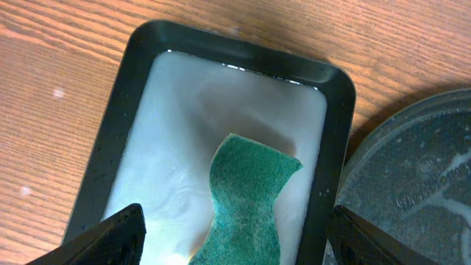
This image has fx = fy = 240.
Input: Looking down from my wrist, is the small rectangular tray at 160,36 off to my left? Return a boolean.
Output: true
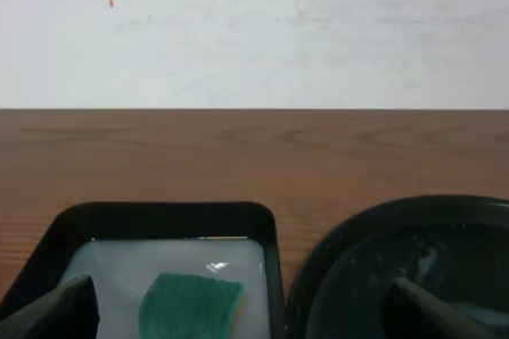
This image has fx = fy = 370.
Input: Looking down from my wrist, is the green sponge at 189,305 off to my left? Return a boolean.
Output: true
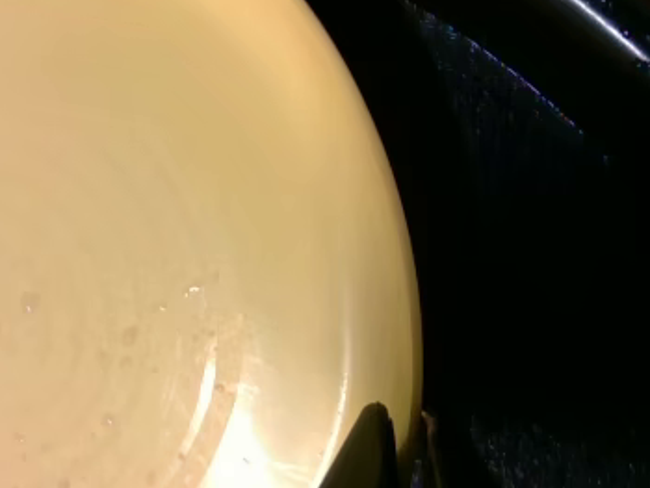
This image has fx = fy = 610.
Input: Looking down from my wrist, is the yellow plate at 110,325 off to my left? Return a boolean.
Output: true
